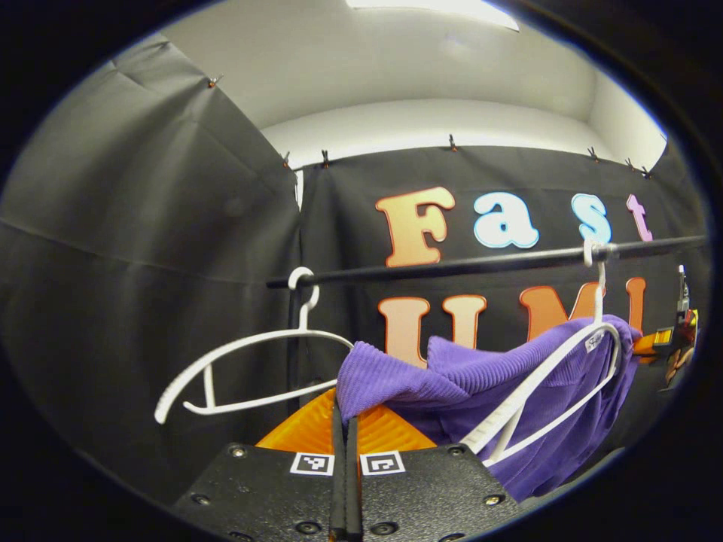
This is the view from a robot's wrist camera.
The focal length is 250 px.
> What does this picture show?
It shows your gripper grasping a purple garment beside white hangers on a dark rail, with colourful letters on a black backdrop.
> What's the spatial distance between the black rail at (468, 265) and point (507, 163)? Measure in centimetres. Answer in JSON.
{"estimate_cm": 86.8}
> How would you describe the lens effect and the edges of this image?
Fisheye distortion with dark, rounded edges
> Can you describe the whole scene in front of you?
Your gripper is holding part of a purple ribbed garment near a dark horizontal rail with white hangers on it. Behind the rail, black sheeting covers the walls and carries colourful cut-out letters. Another device with orange parts is visible at the right side.
